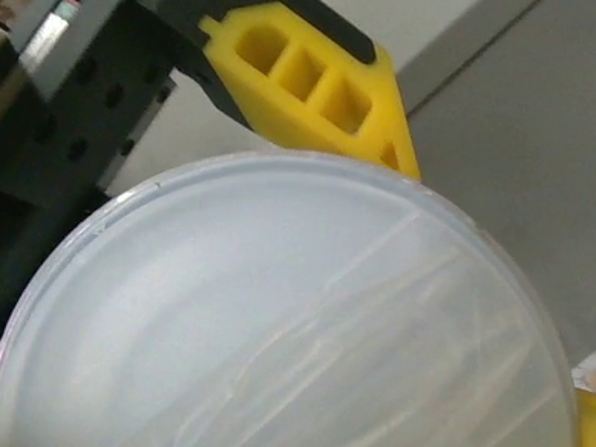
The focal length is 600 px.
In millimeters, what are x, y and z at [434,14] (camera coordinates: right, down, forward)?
(47, -72, 205)

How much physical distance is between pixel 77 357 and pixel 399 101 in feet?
0.31

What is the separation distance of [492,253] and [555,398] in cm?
1.8

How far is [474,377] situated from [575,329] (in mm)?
386

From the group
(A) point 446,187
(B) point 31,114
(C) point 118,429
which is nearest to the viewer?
(C) point 118,429

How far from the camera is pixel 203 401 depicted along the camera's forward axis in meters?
0.07

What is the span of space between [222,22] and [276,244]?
0.07m

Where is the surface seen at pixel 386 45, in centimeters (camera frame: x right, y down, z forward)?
(3.1, -6.3, 20.9)

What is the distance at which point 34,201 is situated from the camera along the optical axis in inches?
5.47

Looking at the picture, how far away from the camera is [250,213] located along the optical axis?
0.07 metres

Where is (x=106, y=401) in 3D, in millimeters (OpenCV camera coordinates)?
(-22, 21, 69)

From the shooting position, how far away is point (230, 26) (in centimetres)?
13.0

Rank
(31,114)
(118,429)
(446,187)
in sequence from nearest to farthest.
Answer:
(118,429), (31,114), (446,187)

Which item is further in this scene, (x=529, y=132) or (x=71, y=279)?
(x=529, y=132)

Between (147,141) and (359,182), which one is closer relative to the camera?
(359,182)

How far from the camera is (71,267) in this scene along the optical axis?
0.234 ft

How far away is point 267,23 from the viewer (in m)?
0.13

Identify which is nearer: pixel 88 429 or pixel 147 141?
pixel 88 429

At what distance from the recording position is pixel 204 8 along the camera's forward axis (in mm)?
128

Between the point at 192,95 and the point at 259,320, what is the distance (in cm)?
19.8

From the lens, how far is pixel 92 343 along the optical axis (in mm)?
70

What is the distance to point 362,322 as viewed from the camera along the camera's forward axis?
0.07m

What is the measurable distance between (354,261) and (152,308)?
0.97 inches
